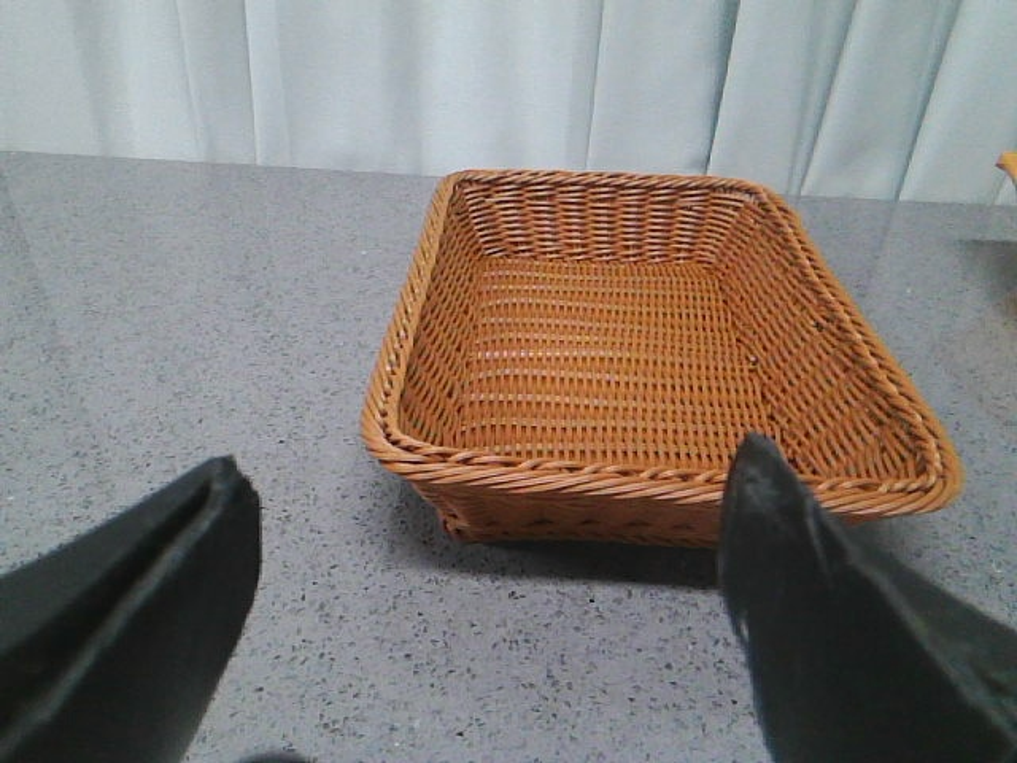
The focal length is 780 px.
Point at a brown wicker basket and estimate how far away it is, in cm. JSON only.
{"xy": [598, 326], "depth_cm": 50.5}
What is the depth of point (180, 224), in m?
0.64
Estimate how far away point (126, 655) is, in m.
0.07
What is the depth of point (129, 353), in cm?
47.2
